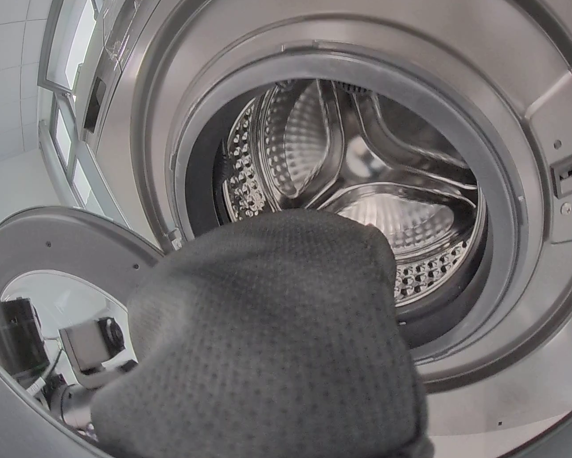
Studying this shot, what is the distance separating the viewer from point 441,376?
0.663ft

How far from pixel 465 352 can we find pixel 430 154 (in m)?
0.315

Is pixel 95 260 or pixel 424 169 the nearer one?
pixel 95 260

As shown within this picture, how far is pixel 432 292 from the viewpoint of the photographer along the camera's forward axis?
23.4 centimetres

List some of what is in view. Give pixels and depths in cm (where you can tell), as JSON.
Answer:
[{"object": "garment", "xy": [265, 353]}, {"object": "drum", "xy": [374, 174], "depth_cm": 40.7}]

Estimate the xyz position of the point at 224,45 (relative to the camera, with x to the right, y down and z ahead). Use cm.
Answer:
(-4.6, -12.7, 12.8)

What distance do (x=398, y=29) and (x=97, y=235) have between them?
14.11 inches

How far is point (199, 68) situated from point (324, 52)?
10.6 centimetres

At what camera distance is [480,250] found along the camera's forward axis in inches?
6.78

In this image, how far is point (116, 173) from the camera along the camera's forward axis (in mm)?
288

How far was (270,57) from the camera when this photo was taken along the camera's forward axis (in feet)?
0.379

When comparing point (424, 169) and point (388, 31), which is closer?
point (388, 31)

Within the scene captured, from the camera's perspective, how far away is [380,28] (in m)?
0.085

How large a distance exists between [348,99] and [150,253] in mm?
394

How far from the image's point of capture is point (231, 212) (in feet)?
1.071

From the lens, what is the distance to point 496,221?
0.348 ft

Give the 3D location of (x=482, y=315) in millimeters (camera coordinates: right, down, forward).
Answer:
(148, 74, 140)

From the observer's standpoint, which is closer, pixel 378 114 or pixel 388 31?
pixel 388 31
